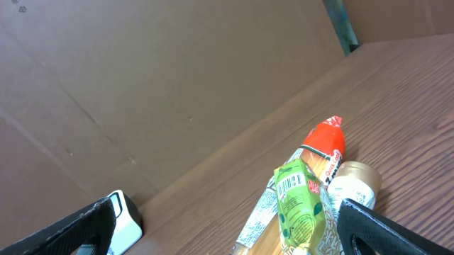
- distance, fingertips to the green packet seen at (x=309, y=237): 5.1 in
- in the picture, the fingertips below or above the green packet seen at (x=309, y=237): above
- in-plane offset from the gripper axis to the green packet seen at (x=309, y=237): right 2.7 in, down 3.5 in
